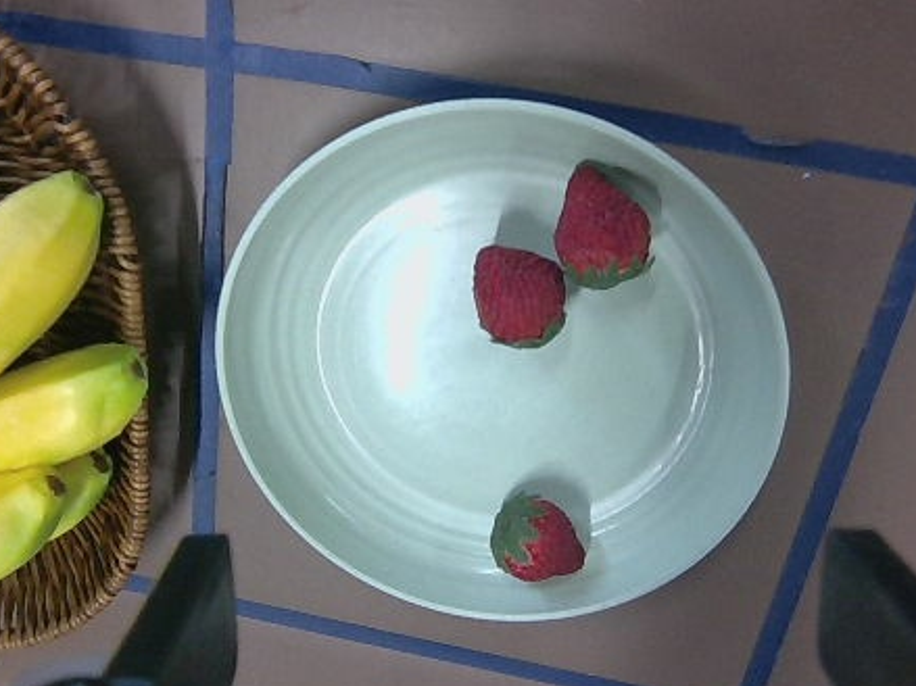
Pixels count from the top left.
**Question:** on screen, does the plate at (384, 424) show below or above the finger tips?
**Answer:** above

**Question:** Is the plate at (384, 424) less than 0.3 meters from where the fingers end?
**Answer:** yes

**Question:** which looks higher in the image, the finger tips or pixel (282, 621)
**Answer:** the finger tips

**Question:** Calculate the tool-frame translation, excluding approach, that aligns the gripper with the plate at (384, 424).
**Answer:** 0.042 meters left, 0.045 meters down

